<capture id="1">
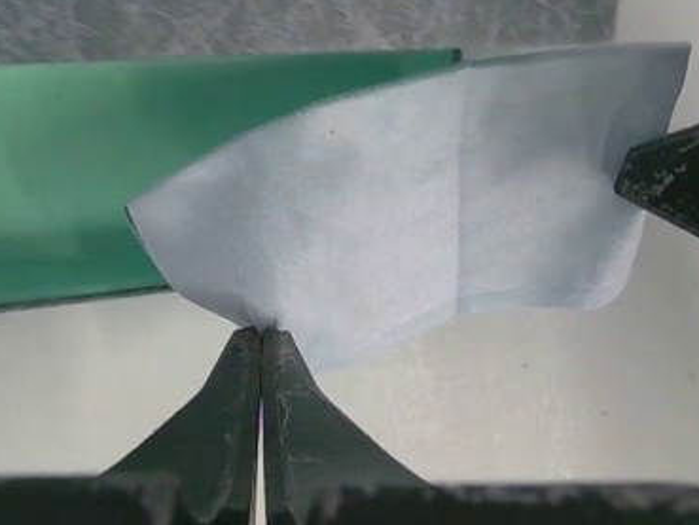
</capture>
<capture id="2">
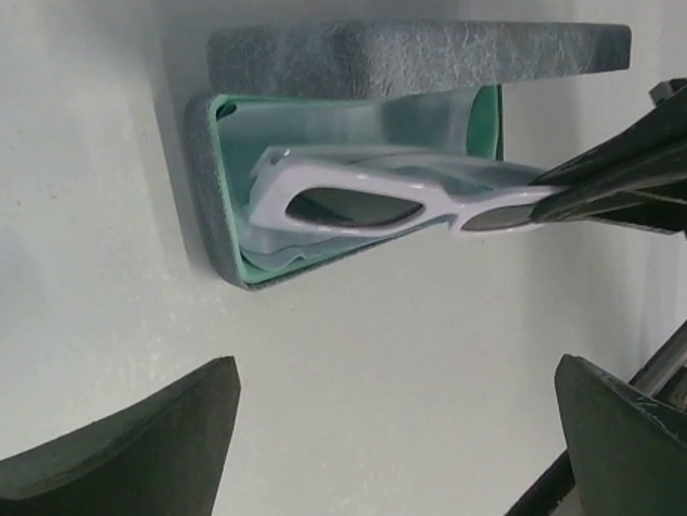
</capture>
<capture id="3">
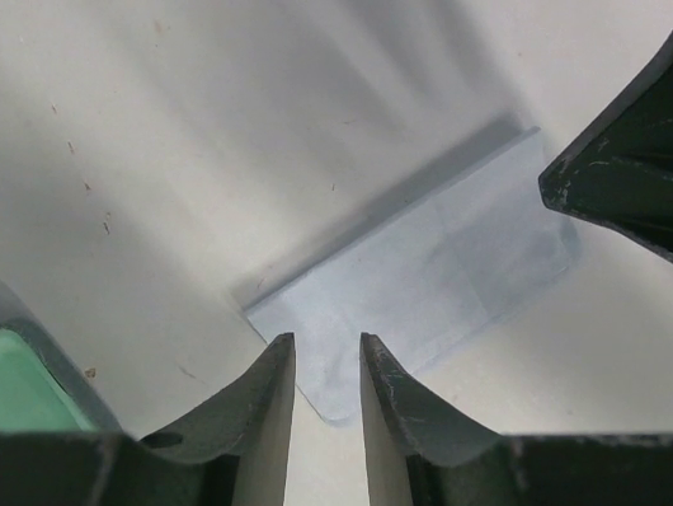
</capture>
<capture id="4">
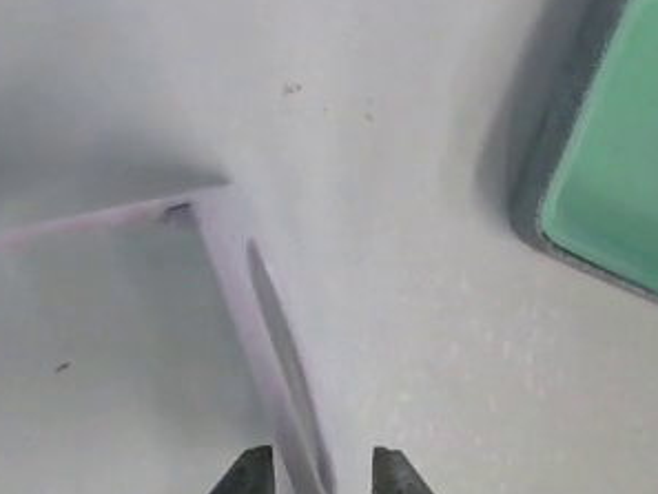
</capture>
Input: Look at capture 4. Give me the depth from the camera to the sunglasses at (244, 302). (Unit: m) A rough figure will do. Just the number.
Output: 0.17
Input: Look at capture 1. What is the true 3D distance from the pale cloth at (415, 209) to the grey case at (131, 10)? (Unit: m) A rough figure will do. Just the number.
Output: 0.08
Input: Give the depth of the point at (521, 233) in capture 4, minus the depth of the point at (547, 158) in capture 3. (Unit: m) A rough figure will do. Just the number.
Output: -0.03
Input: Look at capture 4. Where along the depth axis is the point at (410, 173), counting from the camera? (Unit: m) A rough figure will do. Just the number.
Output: 0.18
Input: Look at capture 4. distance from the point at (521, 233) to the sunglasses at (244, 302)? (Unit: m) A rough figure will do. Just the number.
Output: 0.06
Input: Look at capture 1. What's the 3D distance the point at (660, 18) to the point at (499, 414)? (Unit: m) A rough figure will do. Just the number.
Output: 0.14
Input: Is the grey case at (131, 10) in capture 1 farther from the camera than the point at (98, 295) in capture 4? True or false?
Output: False.
